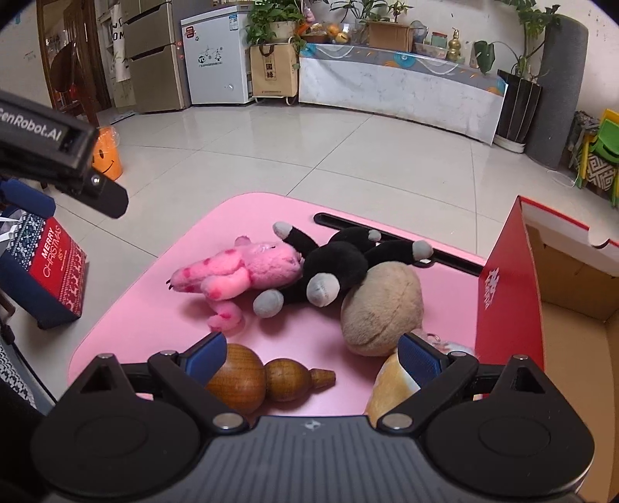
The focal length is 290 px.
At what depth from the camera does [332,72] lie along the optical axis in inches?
57.71

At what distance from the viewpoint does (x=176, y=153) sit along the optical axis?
1233mm

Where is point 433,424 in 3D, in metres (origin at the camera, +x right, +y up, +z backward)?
(0.027, -0.035, -0.053)

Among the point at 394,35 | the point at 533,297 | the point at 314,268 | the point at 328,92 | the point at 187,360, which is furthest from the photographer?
the point at 328,92

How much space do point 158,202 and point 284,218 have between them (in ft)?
2.51

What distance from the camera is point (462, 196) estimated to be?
3.091 ft

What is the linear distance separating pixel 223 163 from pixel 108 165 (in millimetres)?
565

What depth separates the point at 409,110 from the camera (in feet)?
4.76

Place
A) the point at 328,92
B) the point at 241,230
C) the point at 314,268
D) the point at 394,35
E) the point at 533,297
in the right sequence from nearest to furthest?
the point at 533,297 < the point at 314,268 < the point at 241,230 < the point at 394,35 < the point at 328,92

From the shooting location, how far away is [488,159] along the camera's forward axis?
119.8 cm

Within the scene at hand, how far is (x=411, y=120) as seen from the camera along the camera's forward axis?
148.1 cm

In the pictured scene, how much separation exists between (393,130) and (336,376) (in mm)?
1437

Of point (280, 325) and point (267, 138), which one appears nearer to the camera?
point (280, 325)

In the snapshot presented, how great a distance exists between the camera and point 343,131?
52.25 inches

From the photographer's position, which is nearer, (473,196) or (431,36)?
(473,196)

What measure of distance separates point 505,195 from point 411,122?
771mm

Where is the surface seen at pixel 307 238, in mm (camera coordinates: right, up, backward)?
(-5, 31, -306)

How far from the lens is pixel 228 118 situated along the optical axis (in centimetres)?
154.8

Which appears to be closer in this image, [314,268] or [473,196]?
[314,268]

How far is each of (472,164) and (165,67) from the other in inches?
86.09

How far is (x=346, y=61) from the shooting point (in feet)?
4.55

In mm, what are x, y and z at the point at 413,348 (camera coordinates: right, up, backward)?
(41, -33, -108)

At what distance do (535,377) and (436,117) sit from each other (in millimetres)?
1741
